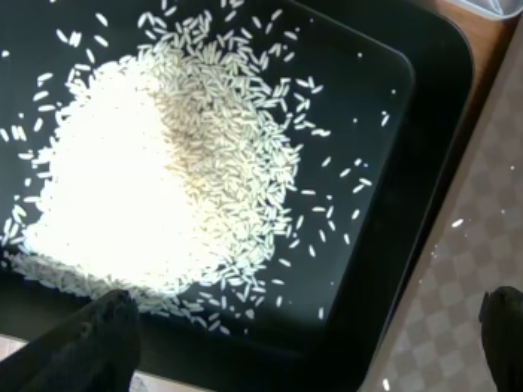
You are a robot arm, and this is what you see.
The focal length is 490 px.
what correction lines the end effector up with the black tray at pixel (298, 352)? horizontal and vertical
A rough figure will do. Left: 4mm, then down: 130mm
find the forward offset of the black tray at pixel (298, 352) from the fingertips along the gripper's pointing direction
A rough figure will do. 101mm
